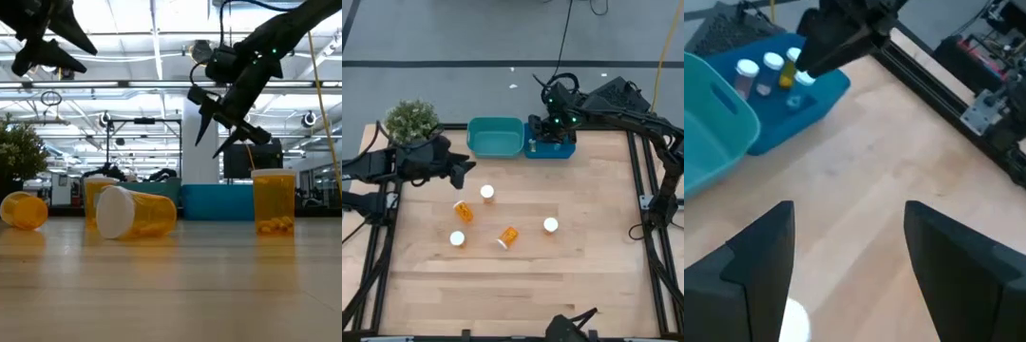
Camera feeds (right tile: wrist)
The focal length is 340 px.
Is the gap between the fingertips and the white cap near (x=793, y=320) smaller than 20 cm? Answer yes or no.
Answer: no
